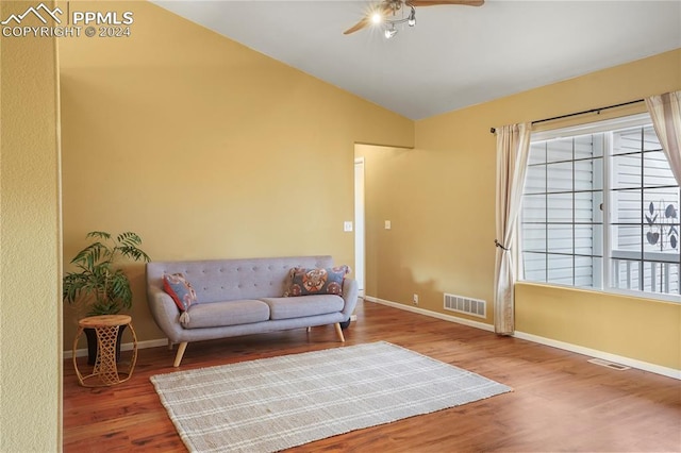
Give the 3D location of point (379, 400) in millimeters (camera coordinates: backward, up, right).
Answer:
(-3129, -1202, 268)

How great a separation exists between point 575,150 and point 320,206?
2.85 meters

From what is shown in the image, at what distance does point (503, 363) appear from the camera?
3.99 metres

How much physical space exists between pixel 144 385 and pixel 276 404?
114cm

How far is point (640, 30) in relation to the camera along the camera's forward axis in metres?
3.48

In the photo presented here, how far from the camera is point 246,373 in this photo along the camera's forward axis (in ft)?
12.1

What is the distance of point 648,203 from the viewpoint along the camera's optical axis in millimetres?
3932

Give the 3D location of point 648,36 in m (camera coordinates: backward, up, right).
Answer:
(-3.53, 1.48, 2.40)

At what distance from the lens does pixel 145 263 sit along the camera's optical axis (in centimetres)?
455

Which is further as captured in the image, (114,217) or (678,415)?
(114,217)

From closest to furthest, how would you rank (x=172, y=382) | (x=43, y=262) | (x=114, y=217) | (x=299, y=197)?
(x=43, y=262)
(x=172, y=382)
(x=114, y=217)
(x=299, y=197)

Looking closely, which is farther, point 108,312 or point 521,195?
point 521,195

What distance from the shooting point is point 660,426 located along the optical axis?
2750 millimetres

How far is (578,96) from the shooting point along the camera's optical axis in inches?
169

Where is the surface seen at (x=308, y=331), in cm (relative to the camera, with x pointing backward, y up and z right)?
(-512, -119, -37)

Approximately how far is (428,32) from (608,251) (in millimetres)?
2611

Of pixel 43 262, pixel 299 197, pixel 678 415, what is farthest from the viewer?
pixel 299 197

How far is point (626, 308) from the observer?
3.94 metres

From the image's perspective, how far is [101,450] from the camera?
8.04ft

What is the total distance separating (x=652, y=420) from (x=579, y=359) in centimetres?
125

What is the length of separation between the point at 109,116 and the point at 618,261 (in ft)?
16.4

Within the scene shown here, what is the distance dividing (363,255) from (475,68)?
3.71 metres

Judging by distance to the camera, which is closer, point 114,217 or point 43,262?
point 43,262
